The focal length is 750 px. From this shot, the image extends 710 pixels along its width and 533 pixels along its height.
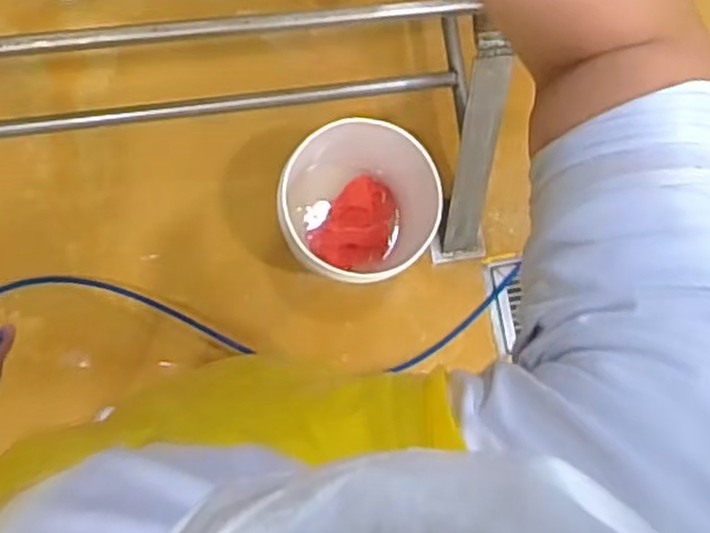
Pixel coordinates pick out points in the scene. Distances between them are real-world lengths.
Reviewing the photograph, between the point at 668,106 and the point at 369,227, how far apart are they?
1.19m

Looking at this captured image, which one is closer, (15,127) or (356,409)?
(356,409)

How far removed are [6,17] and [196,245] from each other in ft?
2.03

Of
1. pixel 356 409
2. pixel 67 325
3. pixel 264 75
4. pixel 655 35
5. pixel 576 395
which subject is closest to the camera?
pixel 576 395

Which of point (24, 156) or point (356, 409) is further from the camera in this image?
point (24, 156)

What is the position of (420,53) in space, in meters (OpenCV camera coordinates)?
(0.147, -0.478, 1.679)

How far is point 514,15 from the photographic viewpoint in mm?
385

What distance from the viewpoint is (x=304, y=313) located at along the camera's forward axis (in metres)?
1.56

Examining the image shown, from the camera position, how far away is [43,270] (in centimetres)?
150.0

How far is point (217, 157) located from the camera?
1548 mm

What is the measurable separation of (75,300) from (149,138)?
359mm

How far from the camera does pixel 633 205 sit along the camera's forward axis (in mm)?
327

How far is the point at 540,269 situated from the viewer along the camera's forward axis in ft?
1.12

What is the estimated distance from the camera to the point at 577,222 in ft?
1.11

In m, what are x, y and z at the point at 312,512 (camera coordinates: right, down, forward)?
(-0.006, 0.035, 0.107)

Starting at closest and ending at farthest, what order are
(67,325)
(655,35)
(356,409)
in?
1. (356,409)
2. (655,35)
3. (67,325)

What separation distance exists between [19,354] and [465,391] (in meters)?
1.32

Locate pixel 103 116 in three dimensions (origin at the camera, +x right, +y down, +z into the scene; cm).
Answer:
(-52.9, -31.4, 157.1)

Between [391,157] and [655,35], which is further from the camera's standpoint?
[391,157]

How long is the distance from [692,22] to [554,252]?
0.472 feet

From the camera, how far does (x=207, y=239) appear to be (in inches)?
60.94

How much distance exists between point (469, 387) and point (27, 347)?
1.32 metres

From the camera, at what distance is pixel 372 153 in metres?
1.52
